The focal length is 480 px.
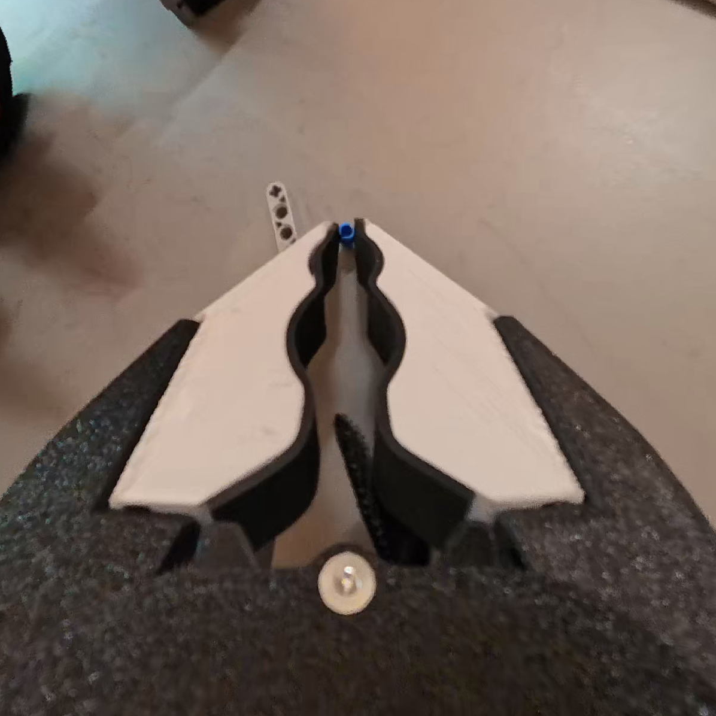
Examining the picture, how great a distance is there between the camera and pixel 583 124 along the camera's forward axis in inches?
5.44

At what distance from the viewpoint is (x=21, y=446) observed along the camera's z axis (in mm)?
192

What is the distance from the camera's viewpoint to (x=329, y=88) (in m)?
0.164

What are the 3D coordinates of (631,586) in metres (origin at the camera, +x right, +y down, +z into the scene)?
(0.031, 0.025, 0.061)

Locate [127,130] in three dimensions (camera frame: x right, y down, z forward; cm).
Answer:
(-9.9, -9.8, 19.0)

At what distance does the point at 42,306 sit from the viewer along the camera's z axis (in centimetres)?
19.5

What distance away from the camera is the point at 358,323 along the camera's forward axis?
0.156m

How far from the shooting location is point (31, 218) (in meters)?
0.201

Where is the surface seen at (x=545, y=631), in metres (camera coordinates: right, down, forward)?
(0.018, 0.026, 0.054)

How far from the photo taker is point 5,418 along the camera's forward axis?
195 mm

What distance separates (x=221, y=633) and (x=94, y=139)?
21.2 cm

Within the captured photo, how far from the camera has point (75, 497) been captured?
0.068 metres

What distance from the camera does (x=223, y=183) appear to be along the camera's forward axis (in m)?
0.174

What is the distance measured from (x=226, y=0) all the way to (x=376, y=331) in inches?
6.77

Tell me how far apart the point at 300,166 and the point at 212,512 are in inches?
5.25

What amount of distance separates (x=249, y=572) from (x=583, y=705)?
34mm
